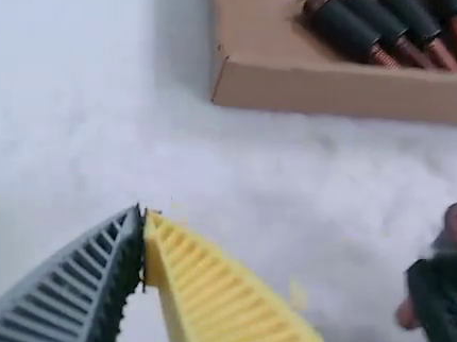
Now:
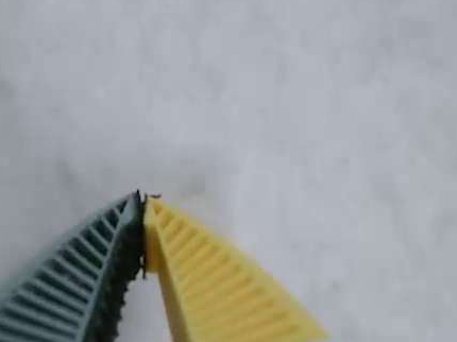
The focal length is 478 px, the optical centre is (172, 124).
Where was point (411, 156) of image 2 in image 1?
hidden
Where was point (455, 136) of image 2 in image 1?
hidden
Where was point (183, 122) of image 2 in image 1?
hidden
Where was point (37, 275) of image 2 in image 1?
on the gripper
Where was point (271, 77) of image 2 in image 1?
hidden
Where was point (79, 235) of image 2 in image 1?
on the gripper
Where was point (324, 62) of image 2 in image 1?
hidden
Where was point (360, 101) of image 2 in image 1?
hidden
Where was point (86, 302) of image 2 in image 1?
on the gripper
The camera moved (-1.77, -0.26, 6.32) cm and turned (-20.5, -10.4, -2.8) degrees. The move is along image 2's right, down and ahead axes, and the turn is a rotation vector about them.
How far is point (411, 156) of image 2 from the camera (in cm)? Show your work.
Match in image 1: hidden, so can't triangulate
Depth by eye ≈ 13.8 cm
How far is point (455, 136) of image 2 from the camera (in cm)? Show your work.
Match in image 1: hidden, so can't triangulate
Depth by eye ≈ 13.8 cm
